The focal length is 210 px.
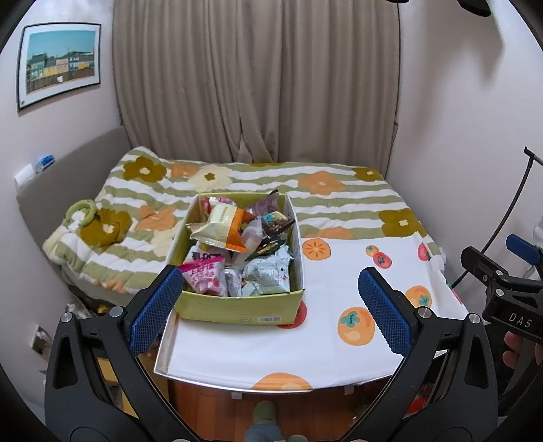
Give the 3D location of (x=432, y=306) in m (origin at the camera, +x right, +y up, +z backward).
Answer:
(0.409, -0.246, -0.369)

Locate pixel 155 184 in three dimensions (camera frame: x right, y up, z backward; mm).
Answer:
(-728, 158, -1172)

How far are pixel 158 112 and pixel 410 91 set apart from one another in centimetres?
192.5

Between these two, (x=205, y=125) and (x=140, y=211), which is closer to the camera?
(x=140, y=211)

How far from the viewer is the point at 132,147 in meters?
1.40

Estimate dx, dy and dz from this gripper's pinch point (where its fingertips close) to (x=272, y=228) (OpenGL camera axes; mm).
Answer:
(2, -8, -343)

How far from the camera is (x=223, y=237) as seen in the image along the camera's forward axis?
0.40 metres

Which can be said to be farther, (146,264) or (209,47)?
(209,47)

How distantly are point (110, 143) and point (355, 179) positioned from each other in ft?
5.94

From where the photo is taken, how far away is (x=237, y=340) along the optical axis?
14.05 inches

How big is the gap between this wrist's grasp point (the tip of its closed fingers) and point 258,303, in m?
0.24

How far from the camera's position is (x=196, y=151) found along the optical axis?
1.58 metres

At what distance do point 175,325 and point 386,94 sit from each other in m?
1.85

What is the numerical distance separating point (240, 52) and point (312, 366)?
1.56 meters

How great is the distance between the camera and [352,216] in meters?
1.03

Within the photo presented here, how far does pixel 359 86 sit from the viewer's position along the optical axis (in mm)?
1311

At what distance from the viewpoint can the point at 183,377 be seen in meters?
0.27

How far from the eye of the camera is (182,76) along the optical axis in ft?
3.93

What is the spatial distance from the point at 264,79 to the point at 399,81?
110.7 centimetres

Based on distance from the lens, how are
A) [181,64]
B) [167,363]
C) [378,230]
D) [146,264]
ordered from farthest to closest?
[181,64] > [378,230] > [146,264] > [167,363]

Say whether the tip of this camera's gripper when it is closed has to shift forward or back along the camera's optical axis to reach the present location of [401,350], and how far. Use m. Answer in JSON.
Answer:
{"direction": "back", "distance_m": 0.071}

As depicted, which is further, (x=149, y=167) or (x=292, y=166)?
(x=292, y=166)

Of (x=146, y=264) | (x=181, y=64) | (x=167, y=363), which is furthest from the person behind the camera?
(x=181, y=64)

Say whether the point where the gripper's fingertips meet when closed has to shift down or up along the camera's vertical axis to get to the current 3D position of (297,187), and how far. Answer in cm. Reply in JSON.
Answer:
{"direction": "up", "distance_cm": 16.8}

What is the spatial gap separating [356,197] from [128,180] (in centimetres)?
141.9

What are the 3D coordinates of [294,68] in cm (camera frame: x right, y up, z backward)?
(16.3, 99.5, -123.2)

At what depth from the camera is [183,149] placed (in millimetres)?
1539
